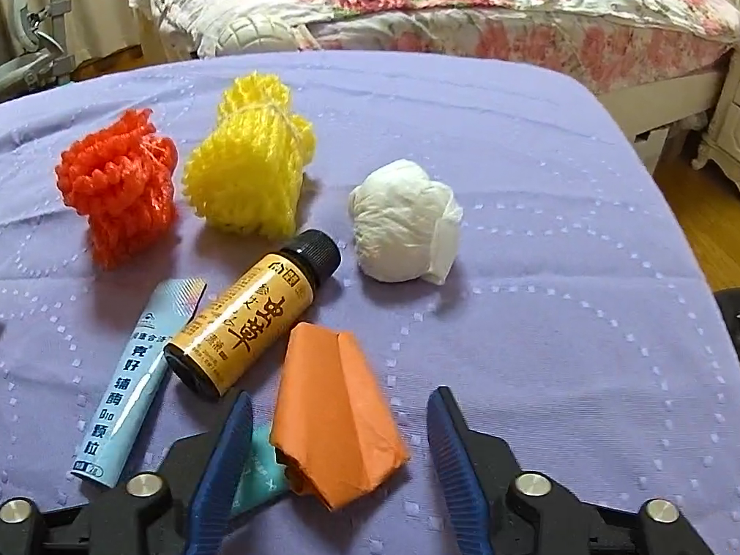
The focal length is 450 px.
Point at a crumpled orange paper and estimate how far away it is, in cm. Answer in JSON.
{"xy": [340, 423], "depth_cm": 11.8}
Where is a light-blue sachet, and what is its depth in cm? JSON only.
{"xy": [135, 386], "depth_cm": 13.4}
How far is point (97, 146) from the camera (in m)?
0.149
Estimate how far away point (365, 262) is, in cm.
16.4
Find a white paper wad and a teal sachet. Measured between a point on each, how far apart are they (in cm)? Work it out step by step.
White paper wad: at (406, 233), depth ~ 15.5 cm
Teal sachet: at (260, 474), depth ~ 11.8 cm
Gap across the image ~ 8.5 cm
Depth gap = 15.5 - 11.8 = 3.7 cm
Total distance = sqrt(gap across the image**2 + depth gap**2) = sqrt(8.5**2 + 3.7**2) = 9.3 cm
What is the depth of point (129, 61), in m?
2.254
